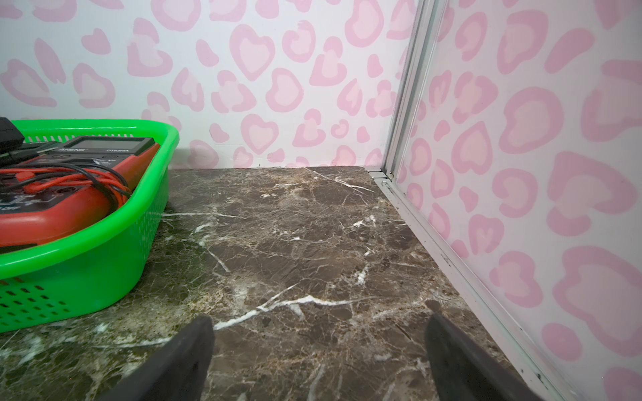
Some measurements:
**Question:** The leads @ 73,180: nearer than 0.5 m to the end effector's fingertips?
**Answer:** Yep

